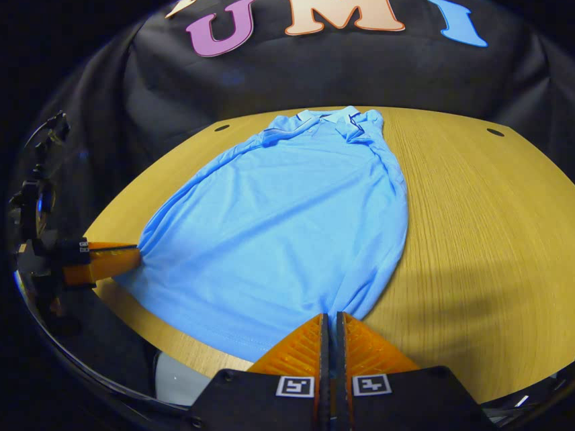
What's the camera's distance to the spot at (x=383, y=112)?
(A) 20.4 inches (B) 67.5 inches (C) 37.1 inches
(A) 20.4 inches
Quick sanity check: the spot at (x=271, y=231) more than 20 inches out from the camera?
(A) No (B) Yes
(A) No
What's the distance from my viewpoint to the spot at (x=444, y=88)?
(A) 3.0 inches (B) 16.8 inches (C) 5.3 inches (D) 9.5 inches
(B) 16.8 inches
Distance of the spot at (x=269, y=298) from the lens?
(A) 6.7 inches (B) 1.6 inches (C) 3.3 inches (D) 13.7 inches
(A) 6.7 inches
